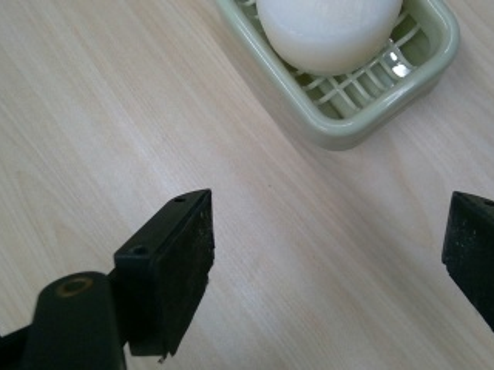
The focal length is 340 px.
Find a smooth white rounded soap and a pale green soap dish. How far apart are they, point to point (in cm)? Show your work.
Smooth white rounded soap: pixel (326, 34), depth ≈ 14.1 cm
Pale green soap dish: pixel (345, 104), depth ≈ 17.5 cm
Difference in the image plane ≈ 2.5 cm
Depth difference = 17.5 − 14.1 = 3.4 cm
Straight-line distance = √(difference in the image plane² + depth difference²) = √(2.5² + 3.4²) = 4.2 cm
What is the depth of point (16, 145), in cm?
21.2
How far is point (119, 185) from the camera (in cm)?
20.3
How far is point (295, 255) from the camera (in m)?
0.190
